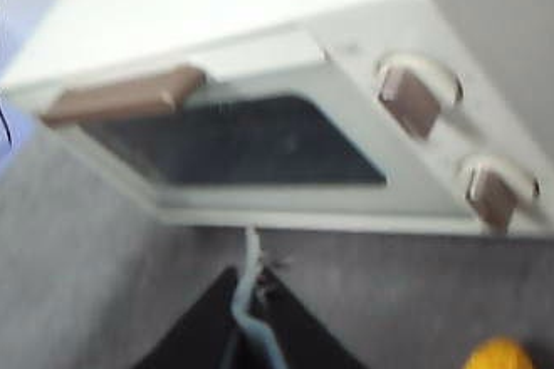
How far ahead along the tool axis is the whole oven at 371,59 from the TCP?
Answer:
about 19.4 centimeters
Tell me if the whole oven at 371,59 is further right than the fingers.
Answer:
yes
